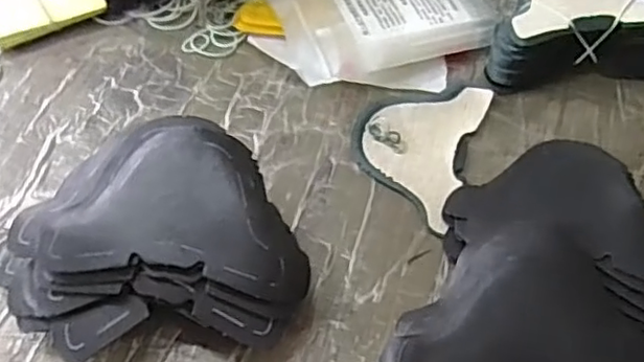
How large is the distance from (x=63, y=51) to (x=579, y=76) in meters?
0.402

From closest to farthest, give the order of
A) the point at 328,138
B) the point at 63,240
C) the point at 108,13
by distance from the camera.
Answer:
the point at 63,240 < the point at 328,138 < the point at 108,13

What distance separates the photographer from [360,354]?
39.5cm

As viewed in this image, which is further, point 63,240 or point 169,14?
point 169,14

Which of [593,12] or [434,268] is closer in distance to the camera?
[434,268]

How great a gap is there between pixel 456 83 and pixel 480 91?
2.3cm

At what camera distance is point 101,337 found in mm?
373

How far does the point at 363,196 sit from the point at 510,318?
12.7 centimetres

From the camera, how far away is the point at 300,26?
1.621ft

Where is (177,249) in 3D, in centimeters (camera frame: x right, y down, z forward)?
(-7.8, 3.7, 37.1)

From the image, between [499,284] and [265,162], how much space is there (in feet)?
0.589

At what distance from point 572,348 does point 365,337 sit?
119 millimetres

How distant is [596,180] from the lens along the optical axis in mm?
426

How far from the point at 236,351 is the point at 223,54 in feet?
0.782

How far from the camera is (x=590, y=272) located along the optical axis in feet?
1.298

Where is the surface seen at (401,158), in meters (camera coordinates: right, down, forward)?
(0.057, -0.016, 0.467)

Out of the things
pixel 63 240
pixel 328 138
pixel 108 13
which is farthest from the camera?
pixel 108 13

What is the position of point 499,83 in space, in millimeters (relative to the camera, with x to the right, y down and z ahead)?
(136, -75, 498)

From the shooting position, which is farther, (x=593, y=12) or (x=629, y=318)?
(x=593, y=12)

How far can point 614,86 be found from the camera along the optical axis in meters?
0.503

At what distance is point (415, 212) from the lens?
0.445m

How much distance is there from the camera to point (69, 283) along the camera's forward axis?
1.222 feet

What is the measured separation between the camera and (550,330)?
1.255ft
